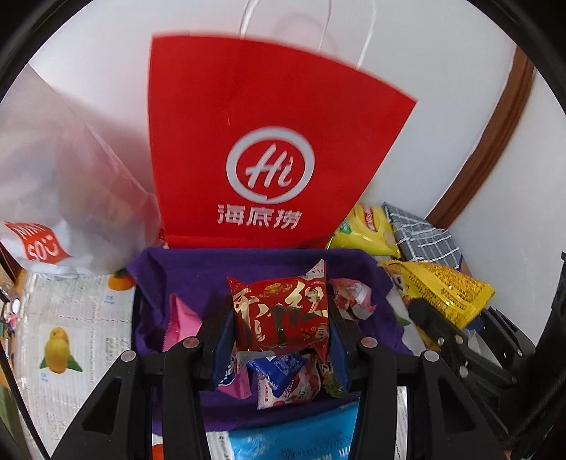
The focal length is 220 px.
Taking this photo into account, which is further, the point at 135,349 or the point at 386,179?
the point at 386,179

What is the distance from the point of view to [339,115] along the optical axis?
15.6 cm

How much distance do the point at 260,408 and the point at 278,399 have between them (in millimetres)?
23

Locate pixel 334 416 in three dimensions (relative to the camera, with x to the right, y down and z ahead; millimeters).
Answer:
(54, 166, 159)

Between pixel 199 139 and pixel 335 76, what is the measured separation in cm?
12.1

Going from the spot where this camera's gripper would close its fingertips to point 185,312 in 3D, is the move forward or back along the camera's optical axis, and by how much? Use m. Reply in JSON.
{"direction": "forward", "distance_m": 0.046}

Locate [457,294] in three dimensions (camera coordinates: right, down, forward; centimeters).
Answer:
(11.9, 3.3, 10.6)

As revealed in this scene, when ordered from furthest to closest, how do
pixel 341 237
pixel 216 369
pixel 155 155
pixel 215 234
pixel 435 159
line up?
pixel 435 159
pixel 341 237
pixel 215 234
pixel 155 155
pixel 216 369

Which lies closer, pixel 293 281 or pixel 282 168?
pixel 293 281

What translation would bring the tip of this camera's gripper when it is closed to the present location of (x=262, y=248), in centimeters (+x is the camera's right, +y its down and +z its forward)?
(-2.2, -3.2, 15.9)

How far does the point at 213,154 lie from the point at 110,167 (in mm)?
129

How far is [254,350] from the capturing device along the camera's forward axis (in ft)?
0.308

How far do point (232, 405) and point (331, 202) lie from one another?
254 mm

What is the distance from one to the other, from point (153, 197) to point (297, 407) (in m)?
0.327

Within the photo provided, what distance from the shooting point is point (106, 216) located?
0.175 meters

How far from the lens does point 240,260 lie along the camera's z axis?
283 millimetres

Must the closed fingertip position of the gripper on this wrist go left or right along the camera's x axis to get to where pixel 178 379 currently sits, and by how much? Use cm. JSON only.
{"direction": "left", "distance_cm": 3.2}

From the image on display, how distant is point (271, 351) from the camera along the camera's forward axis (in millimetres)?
97

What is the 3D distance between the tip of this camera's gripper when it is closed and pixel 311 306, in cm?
3.6

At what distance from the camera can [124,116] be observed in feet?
0.643

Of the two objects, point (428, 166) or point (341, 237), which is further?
point (428, 166)

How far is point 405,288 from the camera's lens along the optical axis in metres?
0.138

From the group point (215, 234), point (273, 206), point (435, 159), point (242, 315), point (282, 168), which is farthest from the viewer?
point (435, 159)

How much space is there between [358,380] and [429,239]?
0.531 metres

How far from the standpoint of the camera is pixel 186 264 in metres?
0.261

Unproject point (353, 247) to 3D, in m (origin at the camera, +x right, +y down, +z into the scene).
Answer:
(0.122, 0.002, 0.344)

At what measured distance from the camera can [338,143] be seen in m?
0.181
